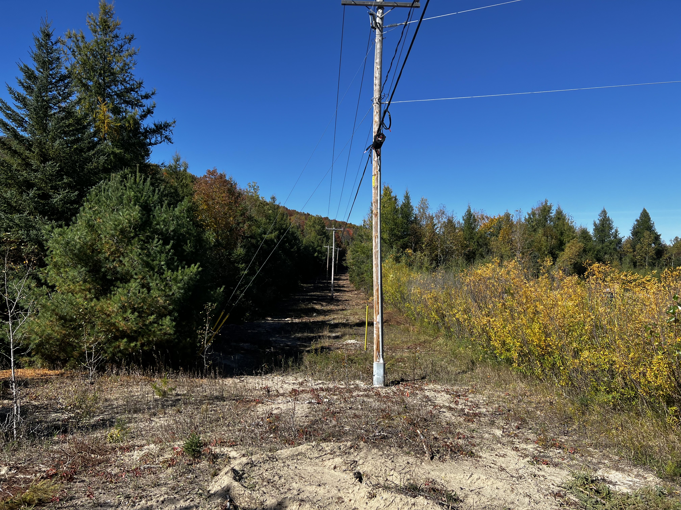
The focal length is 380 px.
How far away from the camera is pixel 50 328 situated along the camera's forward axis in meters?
8.80

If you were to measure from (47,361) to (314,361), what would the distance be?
6.93 metres

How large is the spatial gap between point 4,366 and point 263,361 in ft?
23.3

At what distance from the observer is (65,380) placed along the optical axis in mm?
8438

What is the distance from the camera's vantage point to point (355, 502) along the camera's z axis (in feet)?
12.3

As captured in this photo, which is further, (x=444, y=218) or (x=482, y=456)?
(x=444, y=218)

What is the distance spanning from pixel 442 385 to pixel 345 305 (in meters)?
22.0

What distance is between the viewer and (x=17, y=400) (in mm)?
5484

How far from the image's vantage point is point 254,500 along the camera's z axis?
12.3 feet

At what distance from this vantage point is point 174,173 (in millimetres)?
26078

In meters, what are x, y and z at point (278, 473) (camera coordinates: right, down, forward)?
(-0.68, 2.44, 4.22)

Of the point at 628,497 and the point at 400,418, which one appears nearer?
the point at 628,497

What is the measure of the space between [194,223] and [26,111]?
6.88 metres

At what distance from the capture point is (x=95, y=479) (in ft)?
13.6

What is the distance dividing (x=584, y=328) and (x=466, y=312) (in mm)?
5812

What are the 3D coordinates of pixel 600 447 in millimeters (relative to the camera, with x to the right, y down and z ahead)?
(3531, 2625, 5156)

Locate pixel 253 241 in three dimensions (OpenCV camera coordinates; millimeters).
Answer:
(-5988, -941, 26250)

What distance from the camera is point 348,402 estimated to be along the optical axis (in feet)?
23.4

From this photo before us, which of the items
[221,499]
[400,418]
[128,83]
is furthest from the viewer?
[128,83]

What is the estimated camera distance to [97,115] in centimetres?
1652

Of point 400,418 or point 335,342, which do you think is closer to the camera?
point 400,418

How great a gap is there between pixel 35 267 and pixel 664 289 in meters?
15.6

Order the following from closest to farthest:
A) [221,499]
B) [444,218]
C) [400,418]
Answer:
[221,499] → [400,418] → [444,218]
